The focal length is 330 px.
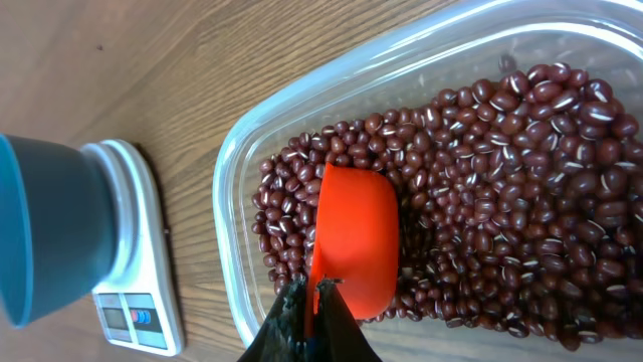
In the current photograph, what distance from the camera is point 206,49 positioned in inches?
10.48

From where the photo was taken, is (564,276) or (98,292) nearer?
(564,276)

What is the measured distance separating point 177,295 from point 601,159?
0.329m

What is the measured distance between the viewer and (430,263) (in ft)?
0.453

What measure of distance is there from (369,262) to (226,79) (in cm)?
19.5

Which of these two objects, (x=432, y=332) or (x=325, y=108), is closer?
(x=325, y=108)

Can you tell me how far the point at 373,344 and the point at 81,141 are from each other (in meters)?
0.469

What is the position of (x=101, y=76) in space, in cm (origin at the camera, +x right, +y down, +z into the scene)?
(-26.7, -12.6, 39.8)

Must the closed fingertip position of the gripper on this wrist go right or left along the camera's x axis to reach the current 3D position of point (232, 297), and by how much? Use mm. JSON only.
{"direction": "left", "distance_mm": 37}

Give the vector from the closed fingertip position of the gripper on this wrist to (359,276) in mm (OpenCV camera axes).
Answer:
(14, -1, 20)

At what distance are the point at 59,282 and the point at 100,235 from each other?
0.043m

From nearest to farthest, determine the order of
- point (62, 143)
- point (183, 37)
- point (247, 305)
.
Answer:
point (247, 305) < point (183, 37) < point (62, 143)

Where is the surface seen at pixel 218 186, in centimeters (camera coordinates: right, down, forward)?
(-4.4, 0.3, 14.2)

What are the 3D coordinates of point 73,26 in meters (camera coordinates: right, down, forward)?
(-0.339, -0.211, 0.448)

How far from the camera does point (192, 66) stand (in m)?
0.279

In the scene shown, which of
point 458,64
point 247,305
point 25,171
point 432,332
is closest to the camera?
point 458,64

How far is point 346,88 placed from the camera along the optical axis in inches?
4.35

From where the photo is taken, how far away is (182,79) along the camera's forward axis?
0.952 ft

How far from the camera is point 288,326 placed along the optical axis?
0.066 metres

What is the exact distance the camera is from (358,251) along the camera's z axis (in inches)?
4.54

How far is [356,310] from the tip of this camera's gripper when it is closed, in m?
0.029

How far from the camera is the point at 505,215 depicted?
120 mm

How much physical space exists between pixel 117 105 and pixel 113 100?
1.2cm

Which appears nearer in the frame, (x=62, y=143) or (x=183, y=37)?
(x=183, y=37)

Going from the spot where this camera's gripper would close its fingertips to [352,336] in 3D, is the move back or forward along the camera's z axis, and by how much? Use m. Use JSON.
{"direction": "back", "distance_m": 0.033}

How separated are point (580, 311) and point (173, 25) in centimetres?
34.1

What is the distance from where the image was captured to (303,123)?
0.430 feet
